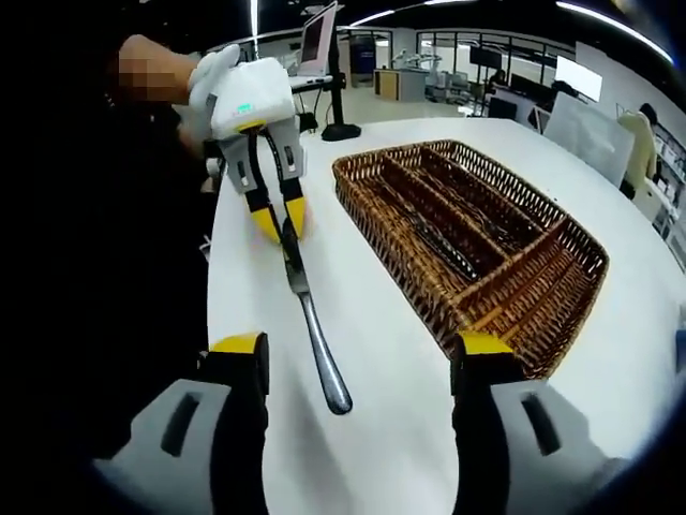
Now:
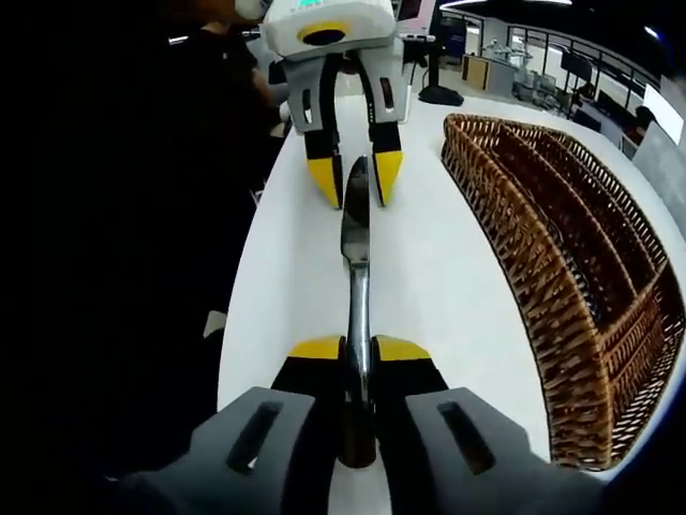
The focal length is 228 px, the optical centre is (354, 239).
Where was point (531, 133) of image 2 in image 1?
[413, 151]
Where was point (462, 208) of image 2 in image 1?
[352, 231]
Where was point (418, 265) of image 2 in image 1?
[322, 278]
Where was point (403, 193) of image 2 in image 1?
[308, 230]
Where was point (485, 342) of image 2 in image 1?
[377, 317]
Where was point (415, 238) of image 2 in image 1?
[318, 261]
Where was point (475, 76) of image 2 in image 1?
[387, 89]
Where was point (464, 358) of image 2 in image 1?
[364, 329]
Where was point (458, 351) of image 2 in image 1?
[358, 326]
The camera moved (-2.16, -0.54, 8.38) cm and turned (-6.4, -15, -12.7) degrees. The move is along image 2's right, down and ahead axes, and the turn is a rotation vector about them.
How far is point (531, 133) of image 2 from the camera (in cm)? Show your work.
Match in image 1: (413, 151)
Lens distortion: too large to triangulate
Depth by eye ≈ 21.7 cm
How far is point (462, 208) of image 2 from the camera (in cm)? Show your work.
Match in image 1: (352, 231)
Lens distortion: too large to triangulate
Depth by eye ≈ 18.8 cm
